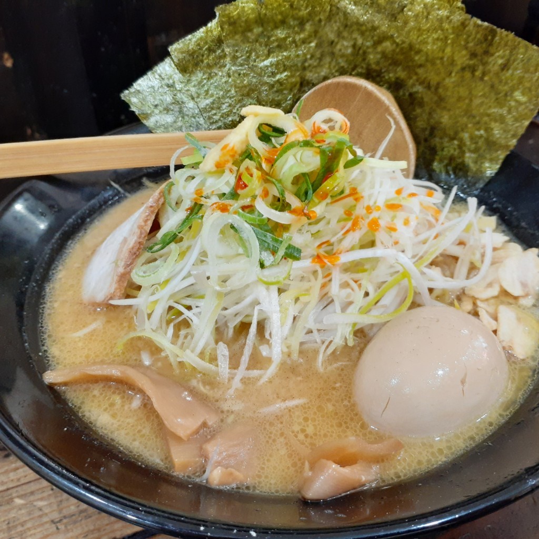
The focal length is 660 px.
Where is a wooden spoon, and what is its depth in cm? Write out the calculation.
Position in the image: (364, 116)
Edge pixels: (319, 84), (415, 151)
Size in pixels = √((415 - 319)² + (151 - 84)²) = 117 px
True size ≈ 5.1 cm
Distance = focal length × true size / size in pixels = 660 × 5.1 / 117 = 28.8 cm
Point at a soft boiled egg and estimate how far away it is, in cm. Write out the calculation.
Position in the image: (430, 372)
Edge pixels: (356, 397), (501, 349)
Size in pixels = √((501 - 356)² + (397 - 349)²) = 153 px
True size ≈ 4.9 cm
Distance = focal length × true size / size in pixels = 660 × 4.9 / 153 = 21.1 cm
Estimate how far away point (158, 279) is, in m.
0.239
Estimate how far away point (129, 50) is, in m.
0.382
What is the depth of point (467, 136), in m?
0.297
